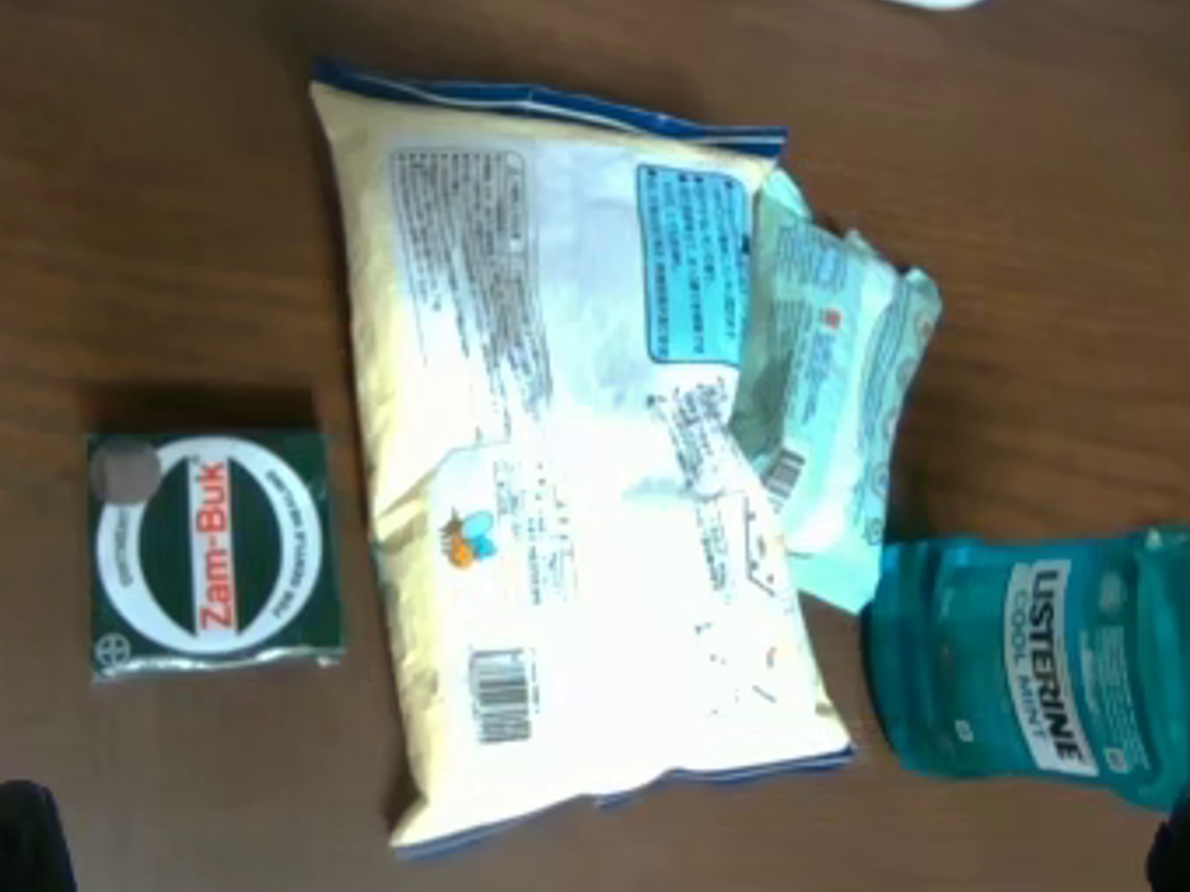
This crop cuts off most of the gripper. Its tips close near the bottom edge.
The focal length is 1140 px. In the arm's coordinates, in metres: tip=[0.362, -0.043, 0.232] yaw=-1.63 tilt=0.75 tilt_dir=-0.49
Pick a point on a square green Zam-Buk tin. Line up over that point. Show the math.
Square green Zam-Buk tin: at (208, 501)
Spot straight below the gripper: (281, 734)
Offset right in the image: about -0.025 m
Offset up in the image: about 0.060 m
Image right, in the arm's axes = (cos(yaw), sin(yaw)) = (cos(-1.63), sin(-1.63)) = (-0.059, -0.998)
Image up, in the arm's axes = (-sin(yaw), cos(yaw)) = (0.998, -0.059)
Move = offset right * image right + offset up * image up = -0.025 * (-0.059, -0.998) + 0.060 * (0.998, -0.059) = (0.061, 0.021) m
Goal = tip + move = (0.362, -0.043) + (0.061, 0.021) = (0.423, -0.022) m
Length of the move = sqrt(0.061^2 + 0.021^2) = 0.065 m
Lined up to begin with (within 0.02 m)? 0.065 >= 0.02, so no
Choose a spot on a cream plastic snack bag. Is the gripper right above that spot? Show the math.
Cream plastic snack bag: at (579, 554)
Spot straight below the gripper: (281, 734)
Offset right in the image: about 0.070 m
Offset up in the image: about 0.049 m
Image right, in the arm's axes = (cos(yaw), sin(yaw)) = (cos(-1.63), sin(-1.63)) = (-0.059, -0.998)
Image up, in the arm's axes = (-sin(yaw), cos(yaw)) = (0.998, -0.059)
Move = offset right * image right + offset up * image up = 0.070 * (-0.059, -0.998) + 0.049 * (0.998, -0.059) = (0.045, -0.073) m
Goal = tip + move = (0.362, -0.043) + (0.045, -0.073) = (0.407, -0.116) m
Length of the move = sqrt(0.045^2 + (-0.073)^2) = 0.086 m
Lined up (within 0.02 m)? 0.086 >= 0.02, so no
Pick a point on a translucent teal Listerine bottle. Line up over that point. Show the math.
Translucent teal Listerine bottle: at (1100, 662)
Spot straight below the gripper: (281, 734)
Offset right in the image: about 0.189 m
Offset up in the image: about 0.022 m
Image right, in the arm's axes = (cos(yaw), sin(yaw)) = (cos(-1.63), sin(-1.63)) = (-0.059, -0.998)
Image up, in the arm's axes = (-sin(yaw), cos(yaw)) = (0.998, -0.059)
Move = offset right * image right + offset up * image up = 0.189 * (-0.059, -0.998) + 0.022 * (0.998, -0.059) = (0.011, -0.190) m
Goal = tip + move = (0.362, -0.043) + (0.011, -0.190) = (0.373, -0.233) m
Length of the move = sqrt(0.011^2 + (-0.190)^2) = 0.190 m
Lined up to begin with (within 0.02 m)? 0.190 >= 0.02, so no
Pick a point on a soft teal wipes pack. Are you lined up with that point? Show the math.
Soft teal wipes pack: at (845, 313)
Spot straight below the gripper: (281, 734)
Offset right in the image: about 0.160 m
Offset up in the image: about 0.132 m
Image right, in the arm's axes = (cos(yaw), sin(yaw)) = (cos(-1.63), sin(-1.63)) = (-0.059, -0.998)
Image up, in the arm's axes = (-sin(yaw), cos(yaw)) = (0.998, -0.059)
Move = offset right * image right + offset up * image up = 0.160 * (-0.059, -0.998) + 0.132 * (0.998, -0.059) = (0.122, -0.167) m
Goal = tip + move = (0.362, -0.043) + (0.122, -0.167) = (0.484, -0.210) m
Length of the move = sqrt(0.122^2 + (-0.167)^2) = 0.207 m
Lined up (within 0.02 m)? 0.207 >= 0.02, so no
